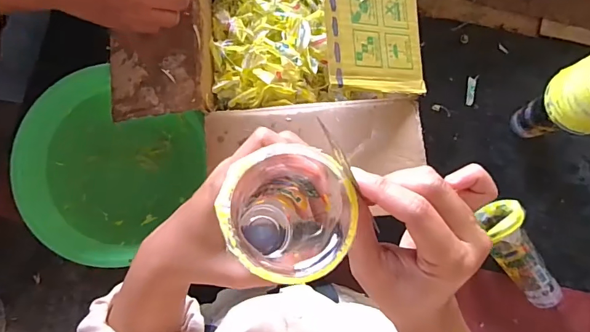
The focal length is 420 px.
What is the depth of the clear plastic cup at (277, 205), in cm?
27.8
